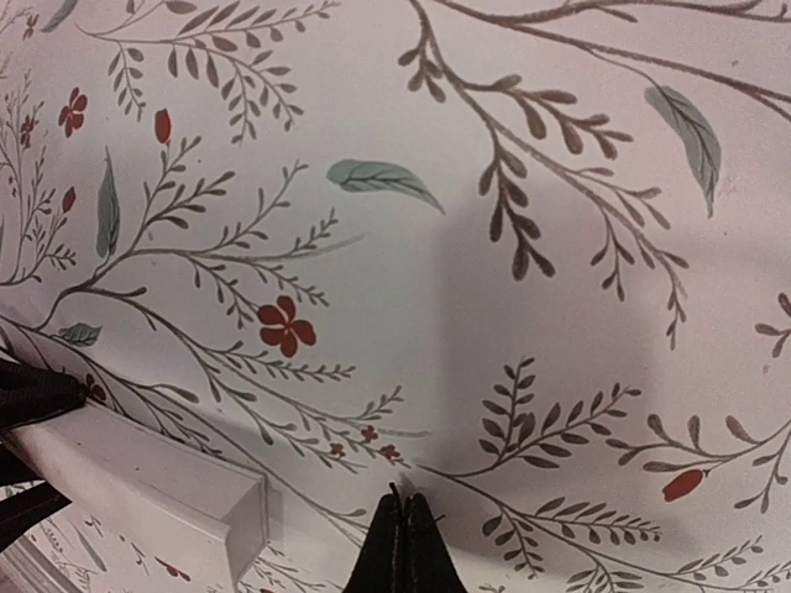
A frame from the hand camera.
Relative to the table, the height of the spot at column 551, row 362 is 0.0 cm.
